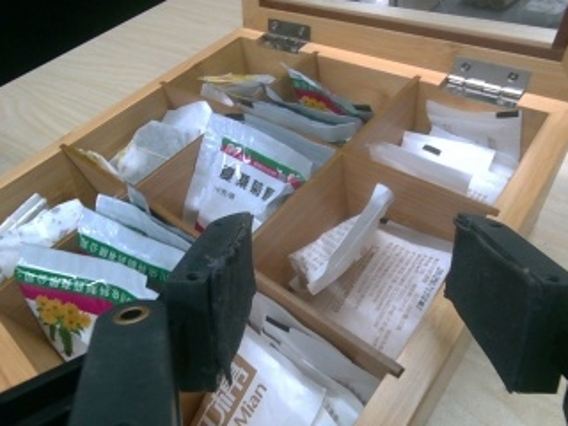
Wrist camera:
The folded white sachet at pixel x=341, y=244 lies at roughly 5.6 inches from the camera.
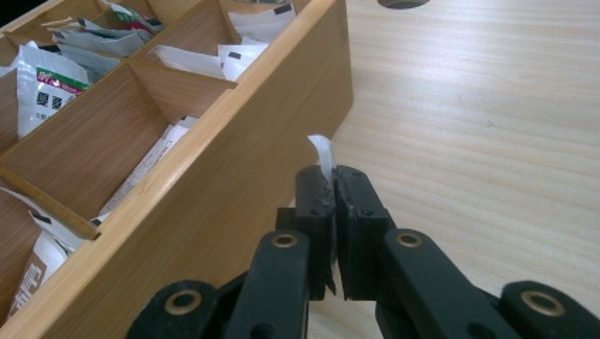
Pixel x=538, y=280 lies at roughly 5.0 inches from the camera.
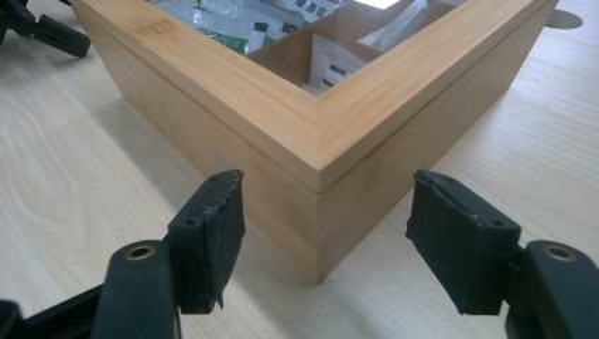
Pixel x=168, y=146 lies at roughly 8.5 inches from the camera.
